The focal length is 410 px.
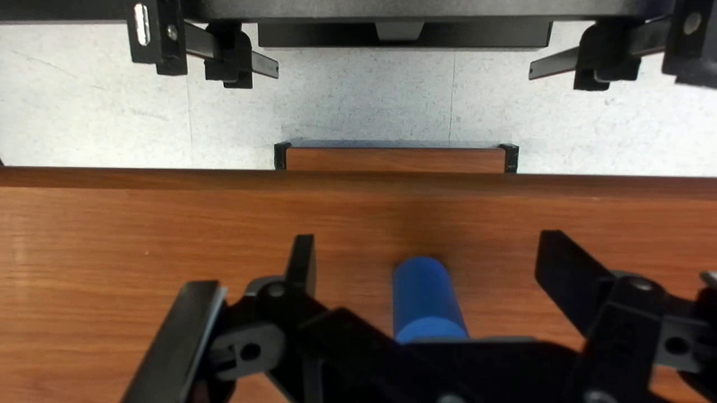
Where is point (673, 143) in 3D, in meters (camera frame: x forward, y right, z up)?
(0.975, 0.745, 0.140)

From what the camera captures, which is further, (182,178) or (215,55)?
(215,55)

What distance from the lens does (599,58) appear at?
28.4 centimetres

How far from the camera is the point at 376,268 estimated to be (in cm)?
23.2

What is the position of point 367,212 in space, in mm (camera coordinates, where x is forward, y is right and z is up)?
(223, 5, -6)

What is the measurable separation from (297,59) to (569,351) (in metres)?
0.965

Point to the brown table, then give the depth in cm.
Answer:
(140, 241), 23.6 cm

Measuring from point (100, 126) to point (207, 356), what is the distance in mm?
1143

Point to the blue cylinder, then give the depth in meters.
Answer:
(425, 294), 0.191 meters

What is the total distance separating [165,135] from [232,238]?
91.4 centimetres

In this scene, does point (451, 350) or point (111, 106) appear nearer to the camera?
point (451, 350)

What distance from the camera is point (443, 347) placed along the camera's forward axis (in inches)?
3.66

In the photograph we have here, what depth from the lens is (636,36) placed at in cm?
25.8

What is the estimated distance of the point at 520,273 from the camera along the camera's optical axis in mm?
229

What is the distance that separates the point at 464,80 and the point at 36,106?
105.8 cm

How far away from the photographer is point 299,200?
8.77 inches

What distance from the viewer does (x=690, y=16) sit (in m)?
0.202

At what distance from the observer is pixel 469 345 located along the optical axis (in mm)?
94

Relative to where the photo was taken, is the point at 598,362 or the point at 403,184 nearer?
the point at 598,362
